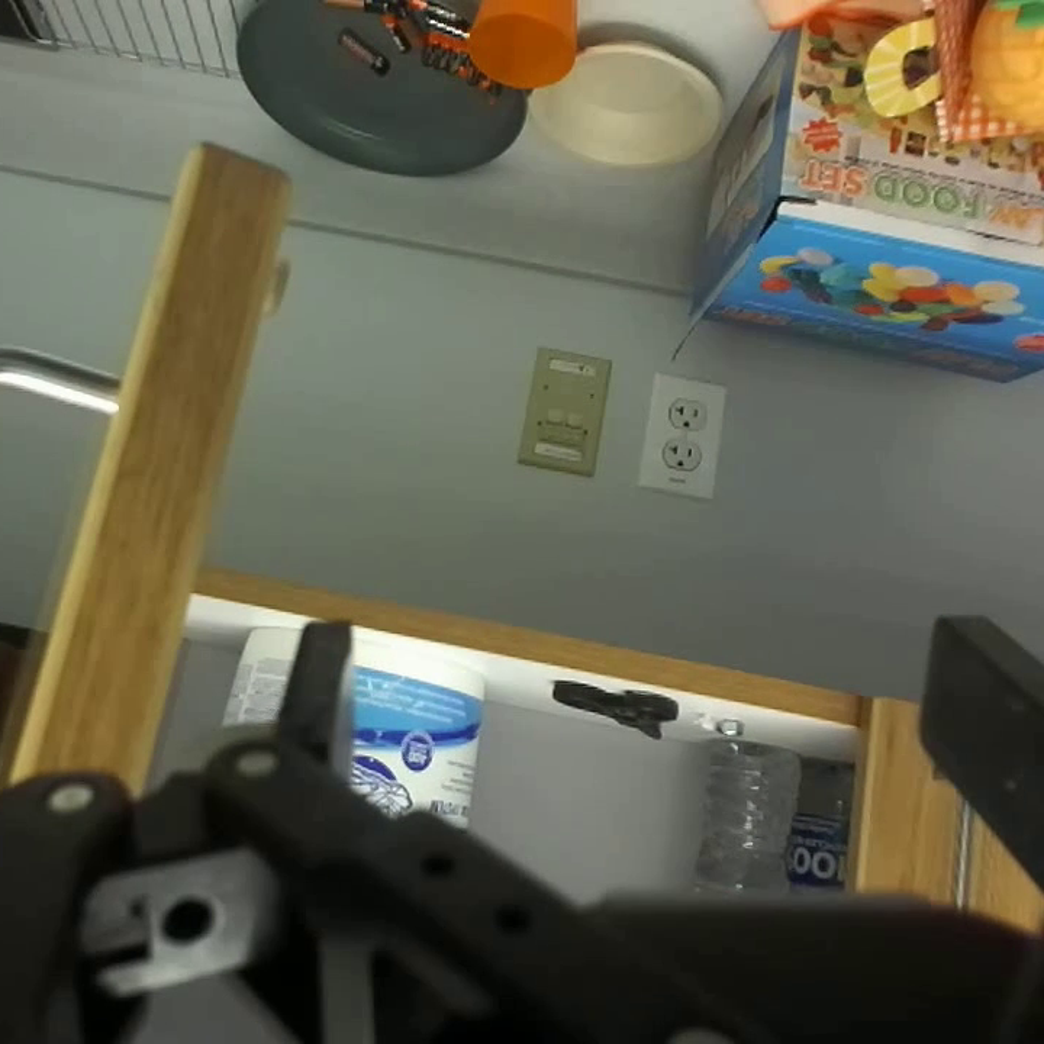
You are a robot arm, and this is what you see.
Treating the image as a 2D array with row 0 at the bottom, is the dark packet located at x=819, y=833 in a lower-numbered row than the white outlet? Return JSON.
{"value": "yes"}
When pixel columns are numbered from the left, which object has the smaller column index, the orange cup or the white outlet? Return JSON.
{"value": "the orange cup"}
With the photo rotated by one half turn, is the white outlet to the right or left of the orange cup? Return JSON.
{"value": "left"}
